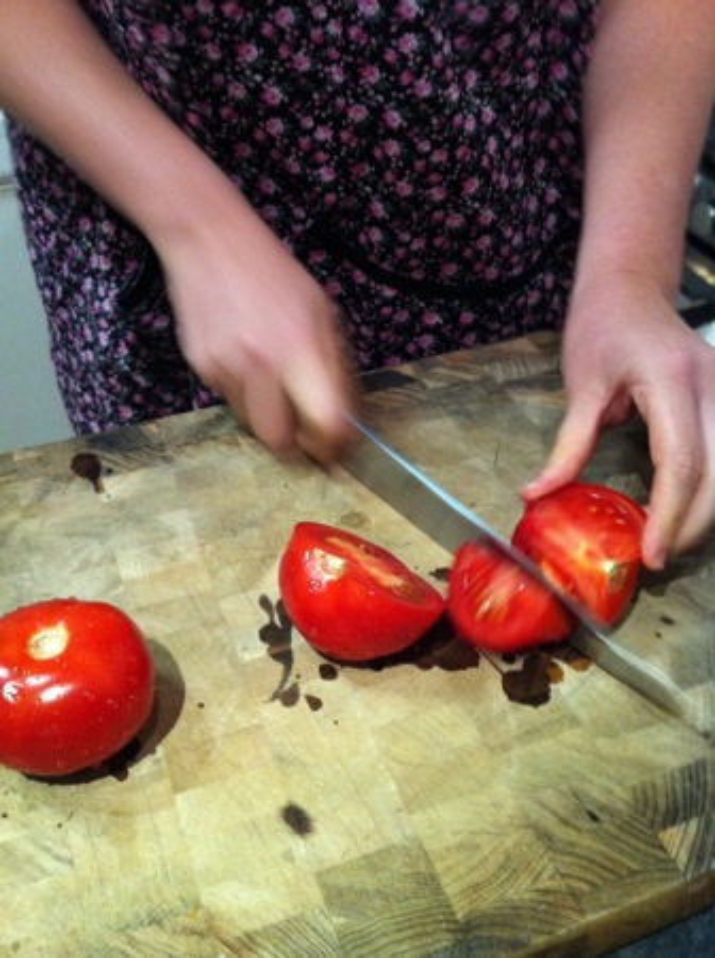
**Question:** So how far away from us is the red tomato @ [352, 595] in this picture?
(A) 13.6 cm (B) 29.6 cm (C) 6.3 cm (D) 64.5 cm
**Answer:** (D)

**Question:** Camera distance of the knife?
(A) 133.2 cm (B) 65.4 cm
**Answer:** (B)

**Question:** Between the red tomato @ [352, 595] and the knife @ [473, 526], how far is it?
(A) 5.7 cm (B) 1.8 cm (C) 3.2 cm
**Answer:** (A)

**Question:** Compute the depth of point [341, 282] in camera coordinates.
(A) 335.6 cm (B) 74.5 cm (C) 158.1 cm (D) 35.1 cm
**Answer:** (B)

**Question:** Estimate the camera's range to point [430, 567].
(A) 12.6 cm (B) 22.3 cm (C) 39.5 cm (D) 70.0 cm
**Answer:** (D)

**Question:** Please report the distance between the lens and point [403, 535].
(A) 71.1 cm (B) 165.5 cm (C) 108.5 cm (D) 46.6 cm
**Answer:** (A)

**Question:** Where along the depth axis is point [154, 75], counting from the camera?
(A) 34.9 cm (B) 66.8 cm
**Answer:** (B)

